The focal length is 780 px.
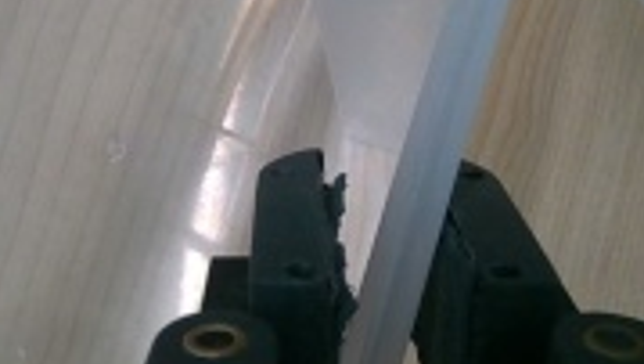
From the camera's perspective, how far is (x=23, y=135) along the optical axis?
188 millimetres

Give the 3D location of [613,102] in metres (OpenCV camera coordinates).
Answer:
(0.066, -0.018, 0.179)

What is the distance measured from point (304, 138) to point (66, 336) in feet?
0.236

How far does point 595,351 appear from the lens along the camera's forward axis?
7.2cm

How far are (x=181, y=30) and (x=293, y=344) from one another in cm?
12.8

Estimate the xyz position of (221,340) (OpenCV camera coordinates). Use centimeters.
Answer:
(-1.0, 1.5, 7.5)

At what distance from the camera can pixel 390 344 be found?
0.084m

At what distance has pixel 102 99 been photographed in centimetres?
18.8

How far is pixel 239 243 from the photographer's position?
0.181 meters

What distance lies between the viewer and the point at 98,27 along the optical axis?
0.191 meters

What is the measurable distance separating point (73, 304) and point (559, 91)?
0.401 ft

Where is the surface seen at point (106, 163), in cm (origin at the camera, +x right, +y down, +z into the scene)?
(-5.2, -0.4, 18.5)

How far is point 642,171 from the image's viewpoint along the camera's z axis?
0.176m

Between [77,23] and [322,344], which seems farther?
[77,23]

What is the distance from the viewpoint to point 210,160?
18.4 cm

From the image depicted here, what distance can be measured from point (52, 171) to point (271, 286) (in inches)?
4.90

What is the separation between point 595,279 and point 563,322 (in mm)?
105

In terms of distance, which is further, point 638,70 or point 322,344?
point 638,70

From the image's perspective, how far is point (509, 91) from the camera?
0.593ft

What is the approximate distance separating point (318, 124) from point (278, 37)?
2.3cm
